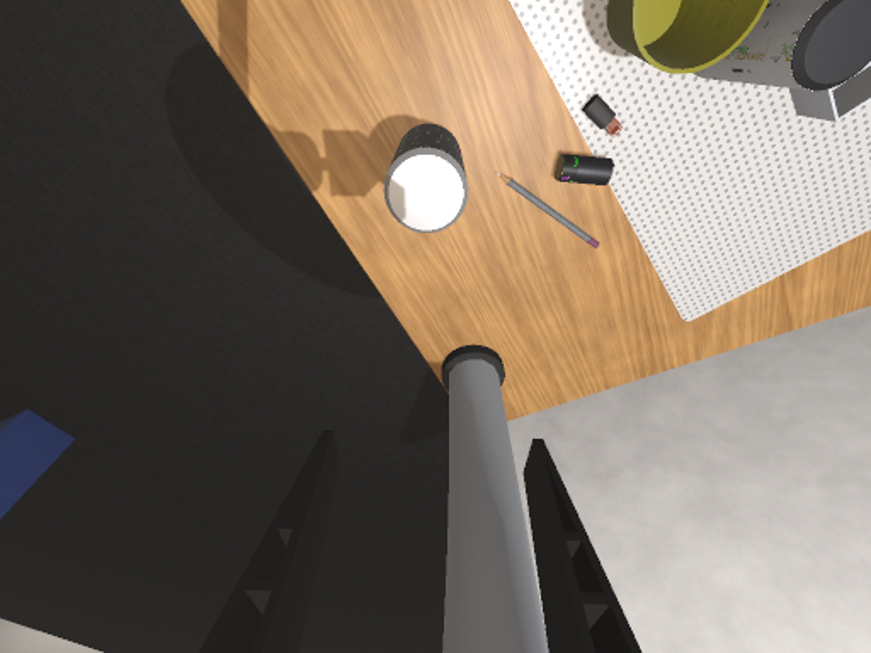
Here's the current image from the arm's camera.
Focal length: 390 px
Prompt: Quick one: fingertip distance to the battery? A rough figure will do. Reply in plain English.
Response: Something like 0.35 meters.

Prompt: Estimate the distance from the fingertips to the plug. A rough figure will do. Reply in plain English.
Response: 0.37 meters.

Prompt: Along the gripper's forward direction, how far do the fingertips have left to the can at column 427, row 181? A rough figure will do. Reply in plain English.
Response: Something like 0.23 meters.

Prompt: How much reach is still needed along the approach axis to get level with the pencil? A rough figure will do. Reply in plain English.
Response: 0.34 meters in the pointing direction.

